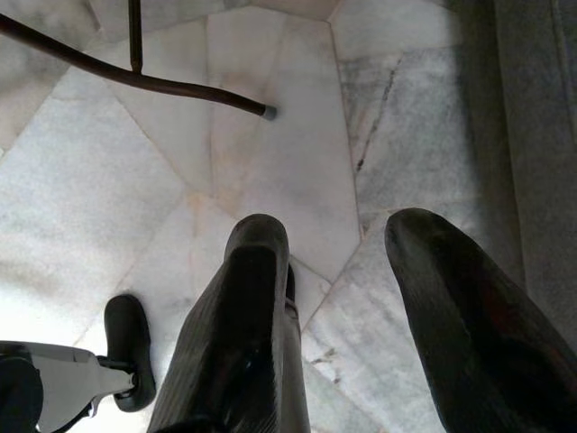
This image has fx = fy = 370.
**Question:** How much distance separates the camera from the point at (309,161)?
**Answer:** 651 mm

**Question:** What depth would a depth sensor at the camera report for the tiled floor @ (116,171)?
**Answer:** 654 mm

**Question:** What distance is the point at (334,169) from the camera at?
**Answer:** 650 mm

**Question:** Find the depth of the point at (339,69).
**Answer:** 662 mm

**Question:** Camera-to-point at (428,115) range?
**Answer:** 658 mm

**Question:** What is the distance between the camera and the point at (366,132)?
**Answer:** 655 mm

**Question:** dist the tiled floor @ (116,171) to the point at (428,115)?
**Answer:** 570 mm

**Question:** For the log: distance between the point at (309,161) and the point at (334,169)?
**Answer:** 47 mm

